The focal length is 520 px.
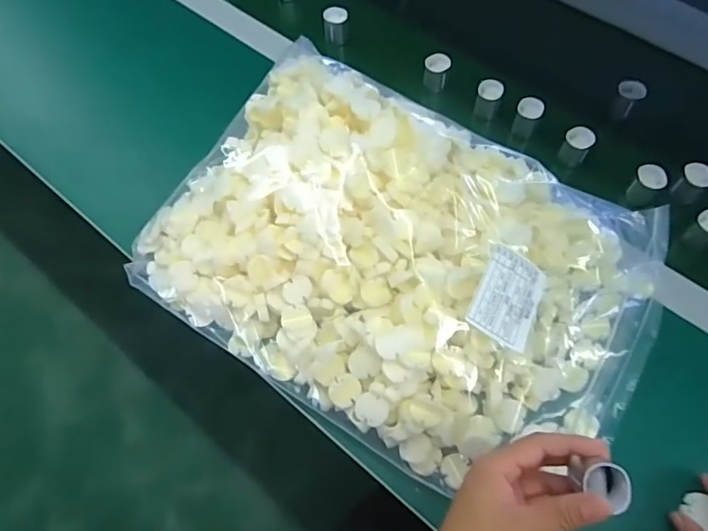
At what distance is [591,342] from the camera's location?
466mm

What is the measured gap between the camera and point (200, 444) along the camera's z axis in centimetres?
115.4

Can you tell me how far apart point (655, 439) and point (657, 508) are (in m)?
0.05

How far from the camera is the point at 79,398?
123.4cm

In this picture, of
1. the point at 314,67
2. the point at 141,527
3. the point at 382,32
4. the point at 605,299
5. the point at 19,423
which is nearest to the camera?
the point at 605,299

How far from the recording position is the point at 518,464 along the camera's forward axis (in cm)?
33.2

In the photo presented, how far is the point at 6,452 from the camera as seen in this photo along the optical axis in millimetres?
1196

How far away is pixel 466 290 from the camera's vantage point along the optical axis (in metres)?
0.45

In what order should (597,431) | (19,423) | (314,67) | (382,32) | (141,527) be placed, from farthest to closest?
1. (19,423)
2. (141,527)
3. (382,32)
4. (314,67)
5. (597,431)

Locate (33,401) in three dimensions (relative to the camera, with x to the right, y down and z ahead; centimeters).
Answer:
(-76.3, 32.4, 124.6)

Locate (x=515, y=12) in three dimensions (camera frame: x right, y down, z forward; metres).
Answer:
(0.285, -0.448, 0.905)

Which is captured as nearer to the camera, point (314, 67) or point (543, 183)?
point (543, 183)

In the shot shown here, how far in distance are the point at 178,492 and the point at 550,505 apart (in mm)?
1014

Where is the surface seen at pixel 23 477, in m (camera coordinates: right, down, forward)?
(-0.738, 0.473, 1.166)

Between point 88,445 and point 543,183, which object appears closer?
point 543,183

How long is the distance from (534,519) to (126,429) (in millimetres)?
1086

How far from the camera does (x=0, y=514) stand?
3.700 ft

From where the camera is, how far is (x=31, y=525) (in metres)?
1.10

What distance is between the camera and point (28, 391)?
4.139ft

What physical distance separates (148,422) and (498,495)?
3.409 feet

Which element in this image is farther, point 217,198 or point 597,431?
point 217,198

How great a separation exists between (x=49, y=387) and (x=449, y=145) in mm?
1195

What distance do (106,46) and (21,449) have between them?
0.94m
